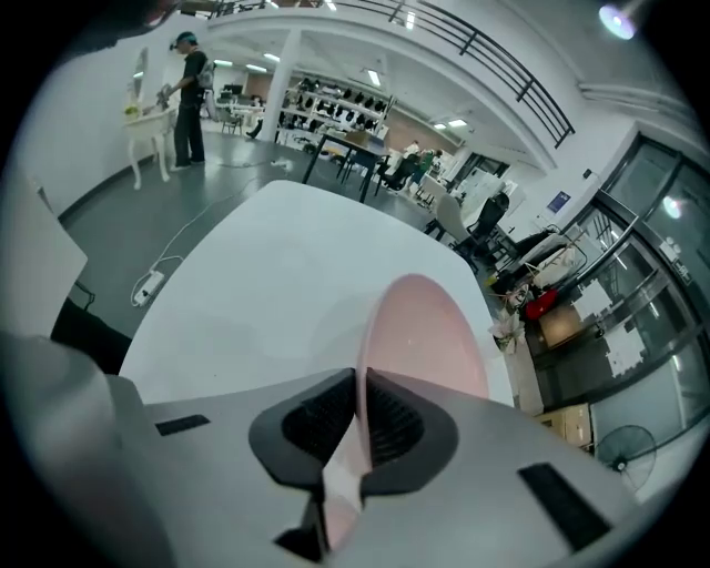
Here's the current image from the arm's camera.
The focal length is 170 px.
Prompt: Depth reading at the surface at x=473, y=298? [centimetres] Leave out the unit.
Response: 38.2

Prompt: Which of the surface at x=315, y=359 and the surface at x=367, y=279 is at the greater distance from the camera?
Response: surface at x=367, y=279

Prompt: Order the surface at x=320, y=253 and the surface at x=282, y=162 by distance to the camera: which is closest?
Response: surface at x=320, y=253

